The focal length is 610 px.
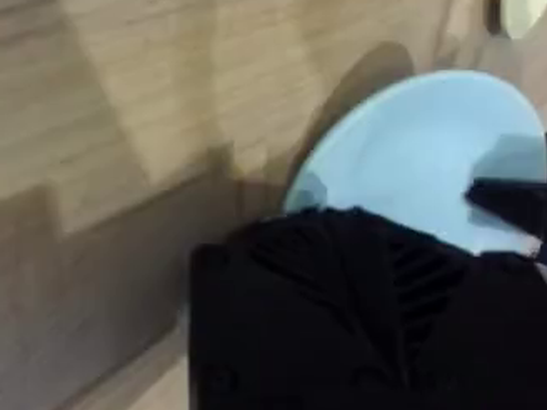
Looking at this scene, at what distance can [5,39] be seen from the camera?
0.093m

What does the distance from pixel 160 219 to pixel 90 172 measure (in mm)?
31

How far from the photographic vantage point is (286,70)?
0.172m

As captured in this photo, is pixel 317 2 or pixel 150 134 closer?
pixel 150 134

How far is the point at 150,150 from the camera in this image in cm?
13.6

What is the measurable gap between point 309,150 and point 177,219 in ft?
0.181

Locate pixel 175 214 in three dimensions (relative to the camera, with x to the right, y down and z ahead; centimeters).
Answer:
(-2.5, 0.2, 15.4)

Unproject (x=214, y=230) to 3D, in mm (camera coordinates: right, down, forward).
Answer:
(-17, 7, 174)

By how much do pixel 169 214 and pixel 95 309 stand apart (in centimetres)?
2.9

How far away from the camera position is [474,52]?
1.034 ft

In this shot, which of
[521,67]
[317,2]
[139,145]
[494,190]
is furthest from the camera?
[521,67]

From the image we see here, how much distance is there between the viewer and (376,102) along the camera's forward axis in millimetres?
202

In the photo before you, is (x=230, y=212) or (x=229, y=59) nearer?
(x=229, y=59)

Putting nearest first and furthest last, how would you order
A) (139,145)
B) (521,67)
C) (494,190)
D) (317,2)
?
(139,145)
(317,2)
(494,190)
(521,67)

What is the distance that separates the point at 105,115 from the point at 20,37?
0.027 m

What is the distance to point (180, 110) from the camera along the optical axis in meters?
0.139

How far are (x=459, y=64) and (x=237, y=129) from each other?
0.575 feet

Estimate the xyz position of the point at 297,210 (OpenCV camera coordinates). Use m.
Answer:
(0.007, 0.002, 0.197)

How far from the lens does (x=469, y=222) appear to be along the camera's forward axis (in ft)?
0.760

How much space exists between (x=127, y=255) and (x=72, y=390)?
0.120 ft

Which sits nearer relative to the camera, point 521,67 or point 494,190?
point 494,190

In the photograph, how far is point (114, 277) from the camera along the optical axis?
0.143m

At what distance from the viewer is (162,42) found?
125 millimetres
